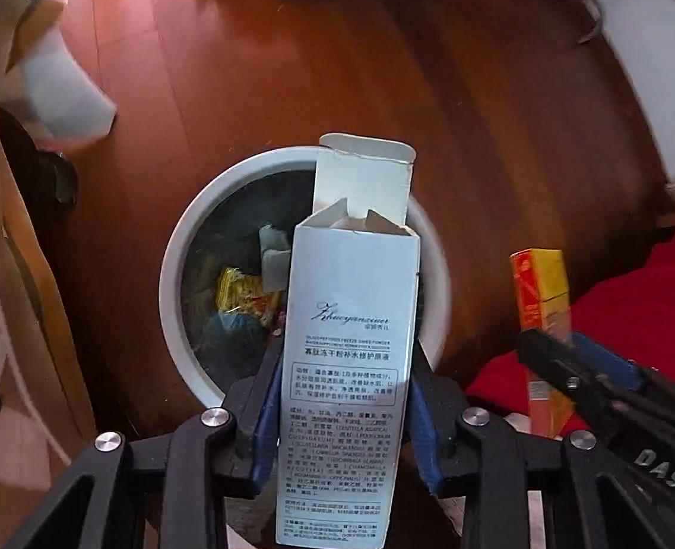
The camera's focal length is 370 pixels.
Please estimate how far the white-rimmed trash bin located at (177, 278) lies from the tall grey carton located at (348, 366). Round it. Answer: Approx. 20 cm
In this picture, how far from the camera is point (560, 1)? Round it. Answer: Approx. 96 cm
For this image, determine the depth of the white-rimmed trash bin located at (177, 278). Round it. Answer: Approx. 26 cm
